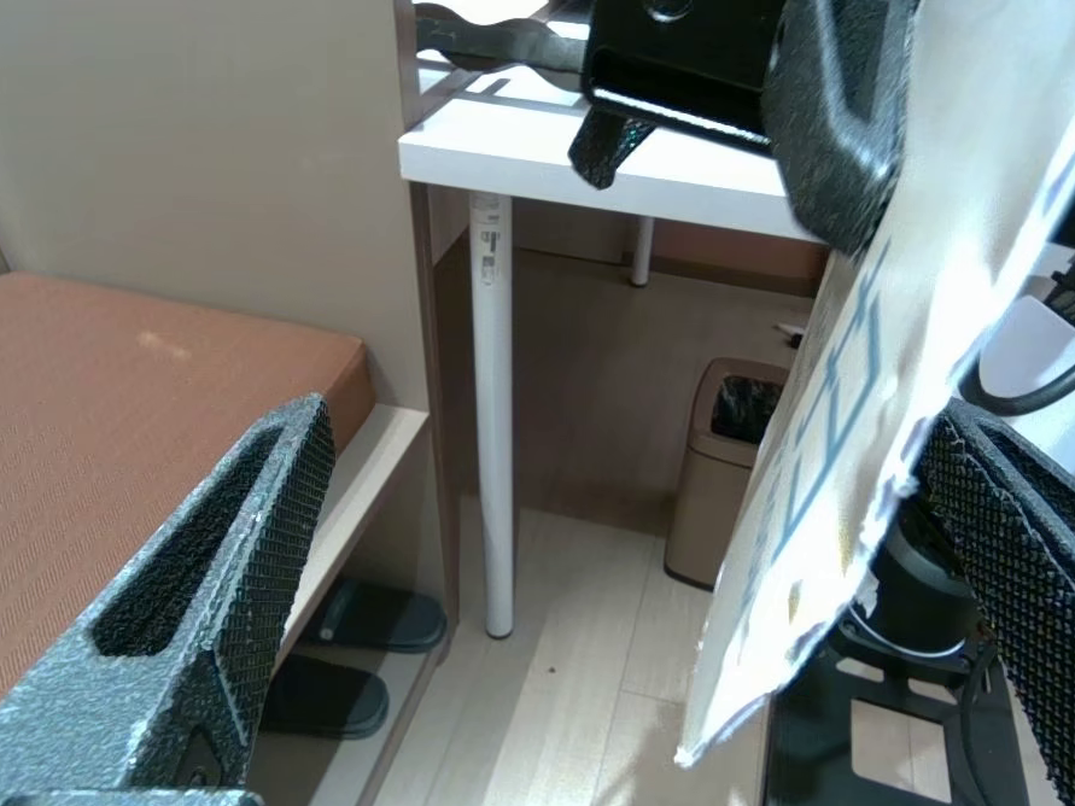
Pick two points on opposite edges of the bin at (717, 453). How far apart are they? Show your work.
True size ≈ 33.9 cm
Endpoints: (674, 577), (750, 360)
Apparent size = √((750 − 674)² + (577 − 360)²) = 230 px
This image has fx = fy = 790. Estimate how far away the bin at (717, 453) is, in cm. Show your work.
Depth = focal length × true size ÷ apparent size = 790 × 33.9 ÷ 230 = 116.4 cm
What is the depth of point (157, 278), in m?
0.813
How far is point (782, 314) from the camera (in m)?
1.859
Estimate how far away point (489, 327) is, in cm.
77.9
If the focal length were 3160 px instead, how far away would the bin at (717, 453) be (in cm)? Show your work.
Depth = focal length × true size ÷ apparent size = 3160 × 33.9 ÷ 230 = 465.8 cm
